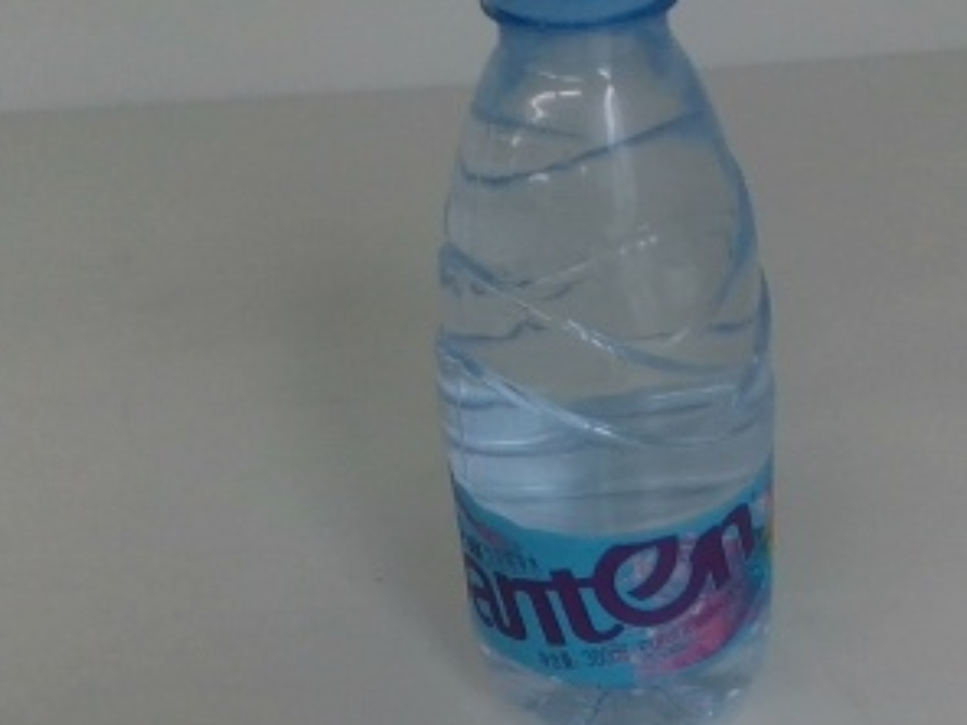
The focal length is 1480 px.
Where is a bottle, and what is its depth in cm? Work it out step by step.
Location: (602, 282)
Edges: (445, 313), (769, 313)
Span in the image = 769 - 445 = 324 px
Physical span: about 6.0 cm
Depth = focal length * physical span / span in the image = 1480 * 6.0 / 324 = 27.4 cm
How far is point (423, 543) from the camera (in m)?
0.38
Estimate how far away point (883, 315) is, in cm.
45.7
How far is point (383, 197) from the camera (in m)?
0.55
